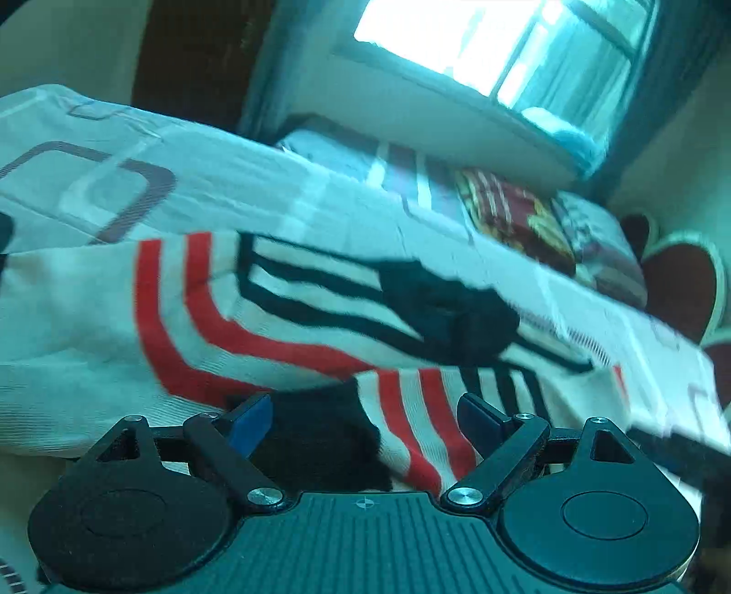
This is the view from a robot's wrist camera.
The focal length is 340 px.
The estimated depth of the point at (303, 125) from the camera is 1379 mm.
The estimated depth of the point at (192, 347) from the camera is 179 mm.
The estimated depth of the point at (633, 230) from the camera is 1528 mm.
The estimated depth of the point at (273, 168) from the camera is 368 mm.
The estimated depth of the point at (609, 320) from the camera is 462 mm.
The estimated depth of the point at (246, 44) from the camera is 1263 mm.
